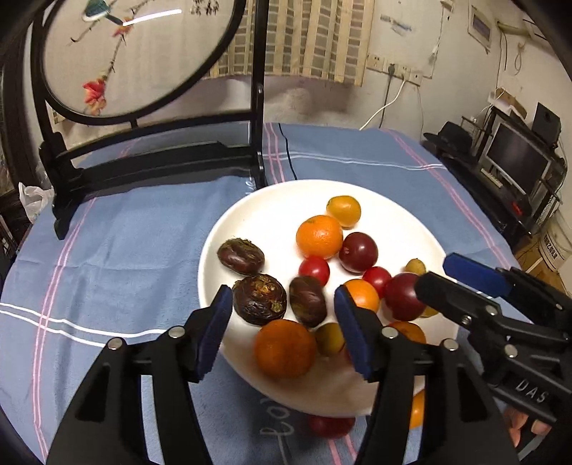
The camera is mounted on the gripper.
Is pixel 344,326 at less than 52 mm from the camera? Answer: no
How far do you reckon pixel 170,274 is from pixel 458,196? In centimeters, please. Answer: The distance is about 50.2 cm.
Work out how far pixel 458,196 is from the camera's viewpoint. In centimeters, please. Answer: Estimated at 33.5 cm.
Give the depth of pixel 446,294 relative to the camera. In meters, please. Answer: It's roughly 0.085 m from the lens.
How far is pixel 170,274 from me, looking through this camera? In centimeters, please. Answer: 20.0 cm from the camera.
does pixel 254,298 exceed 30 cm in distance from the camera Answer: no
